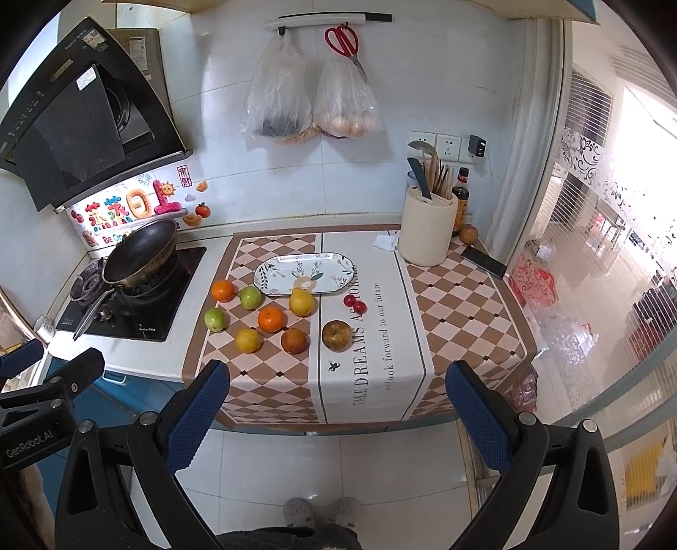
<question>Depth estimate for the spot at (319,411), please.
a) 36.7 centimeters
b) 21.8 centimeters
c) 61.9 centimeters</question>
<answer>c</answer>
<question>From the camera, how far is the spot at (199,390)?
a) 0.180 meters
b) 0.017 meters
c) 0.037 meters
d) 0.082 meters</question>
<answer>d</answer>
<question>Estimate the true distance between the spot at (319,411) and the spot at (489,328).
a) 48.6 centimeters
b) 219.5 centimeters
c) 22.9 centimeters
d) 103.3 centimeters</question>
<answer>a</answer>
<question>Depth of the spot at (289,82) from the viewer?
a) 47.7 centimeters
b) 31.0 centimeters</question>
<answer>a</answer>
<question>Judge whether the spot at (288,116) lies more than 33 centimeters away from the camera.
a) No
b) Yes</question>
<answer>b</answer>
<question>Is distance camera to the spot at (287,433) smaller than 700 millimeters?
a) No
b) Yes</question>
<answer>a</answer>
